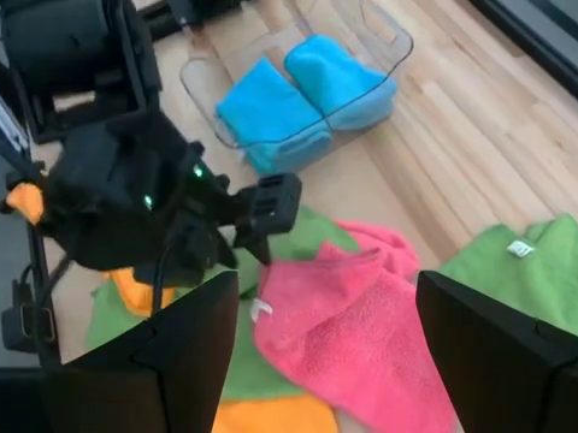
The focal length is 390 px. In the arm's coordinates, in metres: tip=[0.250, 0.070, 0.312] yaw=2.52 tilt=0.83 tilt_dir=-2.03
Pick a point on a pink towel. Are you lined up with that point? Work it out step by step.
Pink towel: at (338, 331)
Spot straight below the gripper: (362, 374)
Gap right in the picture ≈ -0.021 m
Gap up in the picture ≈ 0.041 m
Picture right, in the arm's axes = (cos(yaw), sin(yaw)) = (cos(2.52), sin(2.52)) = (-0.813, 0.582)
Picture up, in the arm's axes = (-sin(yaw), cos(yaw)) = (-0.582, -0.813)
Move = gap right · picture right + gap up · picture up = -0.021 · (-0.813, 0.582) + 0.041 · (-0.582, -0.813) = (-0.007, -0.046) m
Target = tip + move = (0.250, 0.070) + (-0.007, -0.046) = (0.243, 0.024) m
Length of the move = √((-0.007)² + (-0.046)²) = 0.047 m
Lined up (within 0.02 m)? 0.047 ≥ 0.02, so no
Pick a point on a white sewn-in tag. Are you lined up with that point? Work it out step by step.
White sewn-in tag: at (518, 248)
Spot straight below the gripper: (362, 374)
Gap right in the picture ≈ 0.175 m
Gap up in the picture ≈ 0.124 m
Picture right, in the arm's axes = (cos(yaw), sin(yaw)) = (cos(2.52), sin(2.52)) = (-0.813, 0.582)
Picture up, in the arm's axes = (-sin(yaw), cos(yaw)) = (-0.582, -0.813)
Move = gap right · picture right + gap up · picture up = 0.175 · (-0.813, 0.582) + 0.124 · (-0.582, -0.813) = (-0.214, 0.001) m
Target = tip + move = (0.250, 0.070) + (-0.214, 0.001) = (0.036, 0.071) m
Length of the move = √((-0.214)² + 0.001²) = 0.214 m
Lined up (within 0.02 m)? 0.214 ≥ 0.02, so no
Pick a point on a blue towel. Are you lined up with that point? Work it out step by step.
Blue towel: at (343, 85)
Spot straight below the gripper: (362, 374)
Gap right in the picture ≈ 0.002 m
Gap up in the picture ≈ 0.340 m
Picture right, in the arm's axes = (cos(yaw), sin(yaw)) = (cos(2.52), sin(2.52)) = (-0.813, 0.582)
Picture up, in the arm's axes = (-sin(yaw), cos(yaw)) = (-0.582, -0.813)
Move = gap right · picture right + gap up · picture up = 0.002 · (-0.813, 0.582) + 0.340 · (-0.582, -0.813) = (-0.200, -0.275) m
Target = tip + move = (0.250, 0.070) + (-0.200, -0.275) = (0.050, -0.205) m
Length of the move = √((-0.200)² + (-0.275)²) = 0.340 m
Lined up (within 0.02 m)? 0.340 ≥ 0.02, so no
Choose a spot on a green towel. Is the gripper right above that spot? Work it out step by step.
Green towel: at (571, 284)
Spot straight below the gripper: (362, 374)
Gap right in the picture ≈ 0.213 m
Gap up in the picture ≈ 0.080 m
Picture right, in the arm's axes = (cos(yaw), sin(yaw)) = (cos(2.52), sin(2.52)) = (-0.813, 0.582)
Picture up, in the arm's axes = (-sin(yaw), cos(yaw)) = (-0.582, -0.813)
Move = gap right · picture right + gap up · picture up = 0.213 · (-0.813, 0.582) + 0.080 · (-0.582, -0.813) = (-0.220, 0.059) m
Target = tip + move = (0.250, 0.070) + (-0.220, 0.059) = (0.030, 0.129) m
Length of the move = √((-0.220)² + 0.059²) = 0.228 m
Lined up (within 0.02 m)? 0.228 ≥ 0.02, so no
